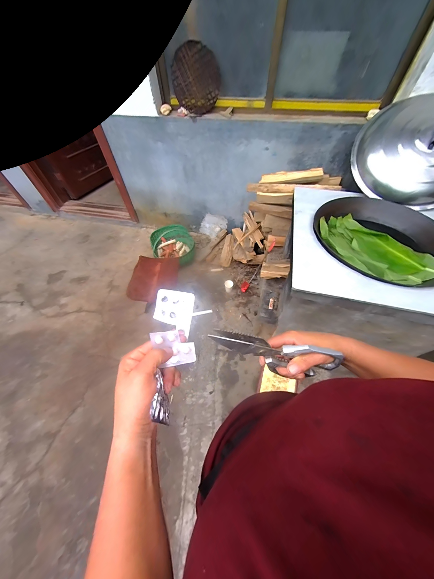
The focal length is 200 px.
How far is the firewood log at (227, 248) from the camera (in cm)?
181.0
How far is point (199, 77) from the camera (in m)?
1.209
